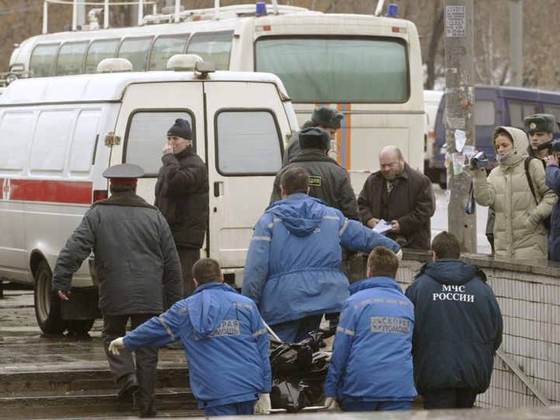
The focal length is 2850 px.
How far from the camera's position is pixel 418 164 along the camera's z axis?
35348 millimetres

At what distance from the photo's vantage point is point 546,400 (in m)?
16.8

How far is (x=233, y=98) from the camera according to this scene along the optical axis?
76.7ft

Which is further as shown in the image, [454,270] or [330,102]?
[330,102]

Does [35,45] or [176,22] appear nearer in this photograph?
[176,22]

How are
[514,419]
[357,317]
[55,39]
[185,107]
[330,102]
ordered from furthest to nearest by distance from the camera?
[55,39] > [330,102] > [185,107] > [357,317] > [514,419]

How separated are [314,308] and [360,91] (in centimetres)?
2015

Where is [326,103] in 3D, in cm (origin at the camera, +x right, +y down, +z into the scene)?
(59, -134, 3575)

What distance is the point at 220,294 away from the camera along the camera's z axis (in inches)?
559

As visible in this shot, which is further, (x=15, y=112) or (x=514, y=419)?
(x=15, y=112)

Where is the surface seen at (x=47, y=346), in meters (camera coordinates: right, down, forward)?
(-1.85, 1.09, 22.67)

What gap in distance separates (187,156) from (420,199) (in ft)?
5.89

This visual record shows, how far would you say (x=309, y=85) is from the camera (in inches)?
1412

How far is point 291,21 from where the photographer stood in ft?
116

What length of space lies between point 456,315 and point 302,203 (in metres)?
2.12

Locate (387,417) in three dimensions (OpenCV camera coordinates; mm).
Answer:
(355, 681, 9360)

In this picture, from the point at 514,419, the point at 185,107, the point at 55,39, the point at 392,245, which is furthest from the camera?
the point at 55,39

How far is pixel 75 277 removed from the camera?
22918 mm

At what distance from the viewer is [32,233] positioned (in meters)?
24.4

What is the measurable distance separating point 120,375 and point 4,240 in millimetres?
7203

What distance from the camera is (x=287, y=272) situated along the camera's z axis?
16.1 meters

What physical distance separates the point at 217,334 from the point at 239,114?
9.51 meters

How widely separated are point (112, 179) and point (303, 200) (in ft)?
9.64
